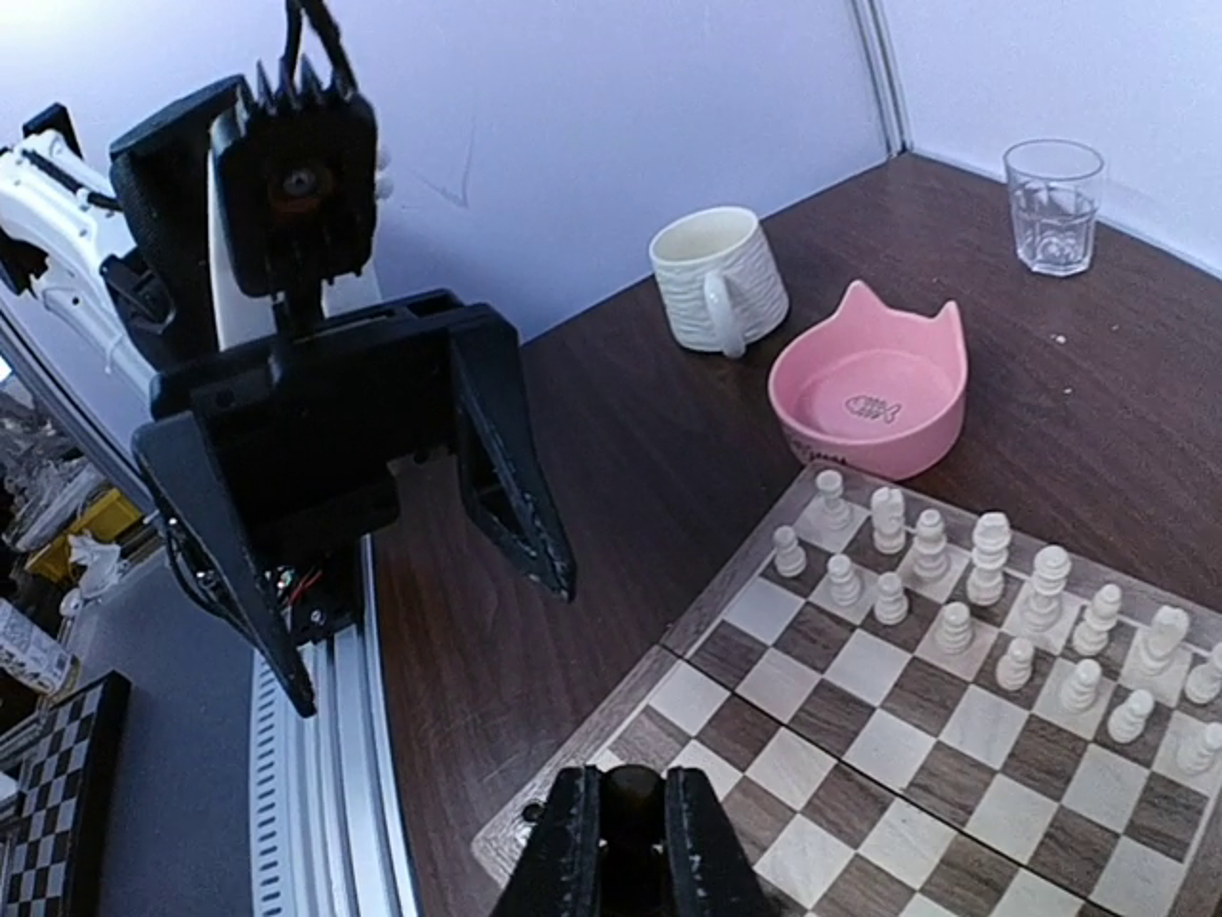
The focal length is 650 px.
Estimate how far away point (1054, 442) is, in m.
0.331
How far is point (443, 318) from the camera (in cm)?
18.1
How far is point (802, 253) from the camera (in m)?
0.579
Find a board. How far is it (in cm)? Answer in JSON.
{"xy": [888, 784], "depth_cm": 22.5}
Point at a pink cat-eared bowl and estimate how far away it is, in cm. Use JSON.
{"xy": [867, 386], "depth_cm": 41.2}
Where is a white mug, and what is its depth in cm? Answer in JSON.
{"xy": [715, 268], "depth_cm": 45.8}
